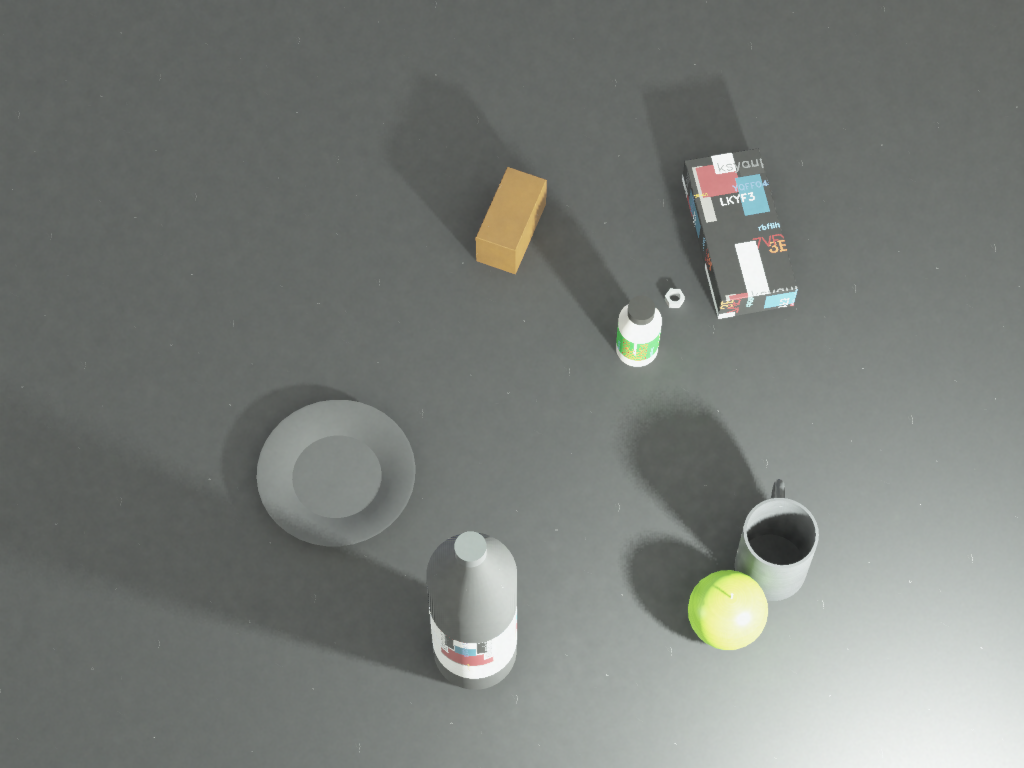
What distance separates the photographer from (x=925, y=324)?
2530 millimetres

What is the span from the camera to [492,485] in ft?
8.031

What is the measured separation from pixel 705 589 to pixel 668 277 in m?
0.407

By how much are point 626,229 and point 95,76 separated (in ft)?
2.172

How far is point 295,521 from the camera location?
2416mm

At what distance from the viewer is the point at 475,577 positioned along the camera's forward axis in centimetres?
210.8

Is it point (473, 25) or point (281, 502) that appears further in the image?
point (473, 25)

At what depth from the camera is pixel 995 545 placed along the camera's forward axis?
2.419 metres

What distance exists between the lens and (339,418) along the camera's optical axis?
246.9 cm

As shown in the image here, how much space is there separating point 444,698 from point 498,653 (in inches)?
4.57

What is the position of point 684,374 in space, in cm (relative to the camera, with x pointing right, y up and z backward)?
(19.3, 1.1, -250.4)

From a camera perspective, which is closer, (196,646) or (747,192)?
(196,646)

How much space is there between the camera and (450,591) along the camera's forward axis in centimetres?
212.7

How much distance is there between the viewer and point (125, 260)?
8.411ft

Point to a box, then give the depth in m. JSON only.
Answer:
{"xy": [511, 220], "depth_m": 2.520}

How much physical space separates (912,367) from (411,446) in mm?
568

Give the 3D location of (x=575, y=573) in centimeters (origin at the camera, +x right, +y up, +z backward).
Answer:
(6.8, -20.4, -240.5)
